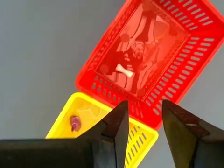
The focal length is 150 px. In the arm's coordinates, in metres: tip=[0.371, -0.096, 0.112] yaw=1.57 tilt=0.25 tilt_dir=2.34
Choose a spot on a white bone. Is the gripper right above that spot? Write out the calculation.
White bone: pixel (123, 70)
Going straight down, the gripper lands at: (123, 82)
Gap right in the picture ≈ -0.001 m
Gap up in the picture ≈ 0.017 m
Picture right, in the arm's axes = (cos(yaw), sin(yaw)) = (cos(1.57), sin(1.57)) = (0.001, 1.000)
Picture up, in the arm's axes = (-sin(yaw), cos(yaw)) = (-1.000, 0.001)
Move = gap right * picture right + gap up * picture up = -0.001 * (0.001, 1.000) + 0.017 * (-1.000, 0.001) = (-0.017, -0.001) m
Target = tip + move = (0.371, -0.096) + (-0.017, -0.001) = (0.354, -0.097) m
Distance to move = sqrt((-0.017)^2 + (-0.001)^2) = 0.017 m
Lined up (within 0.02 m)? 0.017 < 0.02, so yes
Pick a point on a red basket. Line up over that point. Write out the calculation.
Red basket: pixel (154, 60)
Going straight down, the gripper lands at: (123, 82)
Gap right in the picture ≈ 0.045 m
Gap up in the picture ≈ 0.030 m
Picture right, in the arm's axes = (cos(yaw), sin(yaw)) = (cos(1.57), sin(1.57)) = (0.001, 1.000)
Picture up, in the arm's axes = (-sin(yaw), cos(yaw)) = (-1.000, 0.001)
Move = gap right * picture right + gap up * picture up = 0.045 * (0.001, 1.000) + 0.030 * (-1.000, 0.001) = (-0.030, 0.045) m
Target = tip + move = (0.371, -0.096) + (-0.030, 0.045) = (0.341, -0.051) m
Distance to move = sqrt((-0.030)^2 + 0.045^2) = 0.054 m
Lined up to begin with (within 0.02 m)? 0.054 >= 0.02, so no
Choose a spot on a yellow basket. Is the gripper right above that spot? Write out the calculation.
Yellow basket: pixel (87, 119)
Going straight down, the gripper lands at: (123, 82)
Gap right in the picture ≈ -0.054 m
Gap up in the picture ≈ -0.054 m
Picture right, in the arm's axes = (cos(yaw), sin(yaw)) = (cos(1.57), sin(1.57)) = (0.001, 1.000)
Picture up, in the arm's axes = (-sin(yaw), cos(yaw)) = (-1.000, 0.001)
Move = gap right * picture right + gap up * picture up = -0.054 * (0.001, 1.000) + (-0.054) * (-1.000, 0.001) = (0.054, -0.054) m
Target = tip + move = (0.371, -0.096) + (0.054, -0.054) = (0.425, -0.150) m
Distance to move = sqrt(0.054^2 + (-0.054)^2) = 0.076 m
Lined up (within 0.02 m)? 0.076 >= 0.02, so no
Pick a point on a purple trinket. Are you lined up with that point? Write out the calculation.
Purple trinket: pixel (75, 123)
Going straight down, the gripper lands at: (123, 82)
Gap right in the picture ≈ -0.070 m
Gap up in the picture ≈ -0.057 m
Picture right, in the arm's axes = (cos(yaw), sin(yaw)) = (cos(1.57), sin(1.57)) = (0.001, 1.000)
Picture up, in the arm's axes = (-sin(yaw), cos(yaw)) = (-1.000, 0.001)
Move = gap right * picture right + gap up * picture up = -0.070 * (0.001, 1.000) + (-0.057) * (-1.000, 0.001) = (0.057, -0.070) m
Target = tip + move = (0.371, -0.096) + (0.057, -0.070) = (0.428, -0.166) m
Distance to move = sqrt(0.057^2 + (-0.070)^2) = 0.090 m
Lined up (within 0.02 m)? 0.090 >= 0.02, so no
